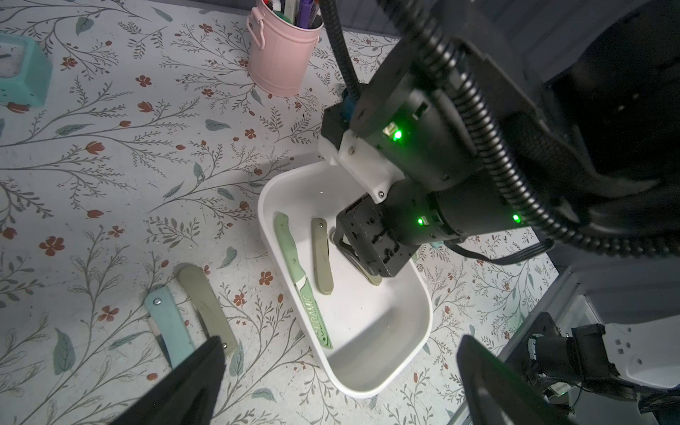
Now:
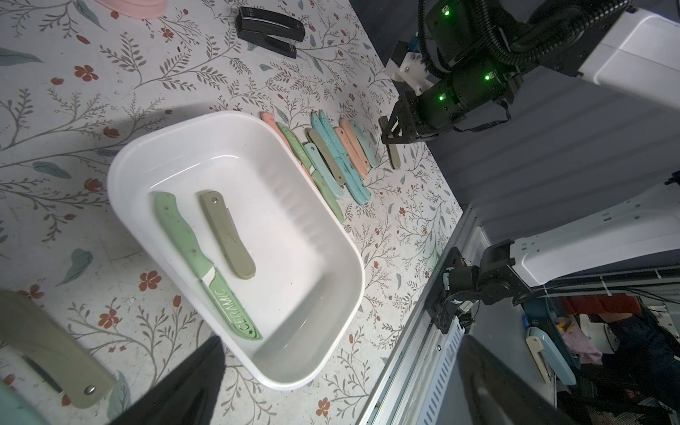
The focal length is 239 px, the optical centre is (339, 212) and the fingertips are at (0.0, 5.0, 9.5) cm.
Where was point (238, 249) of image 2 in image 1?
[325, 267]
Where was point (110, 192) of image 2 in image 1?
[259, 210]
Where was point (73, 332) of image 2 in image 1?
[220, 302]
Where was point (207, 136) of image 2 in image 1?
[318, 176]
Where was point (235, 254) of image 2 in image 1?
[322, 271]
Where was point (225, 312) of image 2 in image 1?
[307, 315]
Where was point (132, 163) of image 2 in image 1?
[272, 192]
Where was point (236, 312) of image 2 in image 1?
[315, 318]
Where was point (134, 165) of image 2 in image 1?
[272, 193]
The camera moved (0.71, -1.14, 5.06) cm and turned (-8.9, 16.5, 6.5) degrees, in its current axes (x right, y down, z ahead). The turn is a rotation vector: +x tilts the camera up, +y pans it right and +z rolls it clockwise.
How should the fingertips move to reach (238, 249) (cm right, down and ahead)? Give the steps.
Match in image 1: (325, 267)
Lens distortion: small
With the camera's turn undone = (325, 267) rotated by (8.9, -16.5, -6.5) degrees = (259, 236)
Shift in x = 259 - 238 = 21 px
Pixels from centre = 259 - 339 = -80 px
Depth = (focal length × move right - pixels from centre × move ahead) / shift = (239 × 0.71 - (-80) × 5.06) / 21 = (169.69 - (-404.8)) / 21 = 574.49 / 21 = 27.4 cm
Right of the camera ≈ -11.6 cm
Down from the camera ≈ 4.0 cm
From the fingertips = (right, down, depth) - fingertips = (-11.6, 4.0, 27.4) - (0.0, 5.0, 9.5) = (-11.6, -1.0, 17.9) cm
Between the fingers? no
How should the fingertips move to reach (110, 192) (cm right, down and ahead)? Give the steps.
Match in image 1: (259, 210)
Lens distortion: small
With the camera's turn undone = (259, 210) rotated by (8.9, -16.5, -6.5) degrees = (168, 184)
Shift in x = 168 - 110 = 58 px
Pixels from centre = 168 - 339 = -171 px
Depth = (focal length × move right - pixels from centre × move ahead) / shift = (239 × 0.71 - (-171) × 5.06) / 58 = (169.69 - (-865.26)) / 58 = 1034.95 / 58 = 17.8 cm
Right of the camera ≈ -17.2 cm
Down from the camera ≈ -1.4 cm
From the fingertips = (right, down, depth) - fingertips = (-17.2, -1.4, 17.8) - (0.0, 5.0, 9.5) = (-17.2, -6.4, 8.3) cm
Between the fingers? no
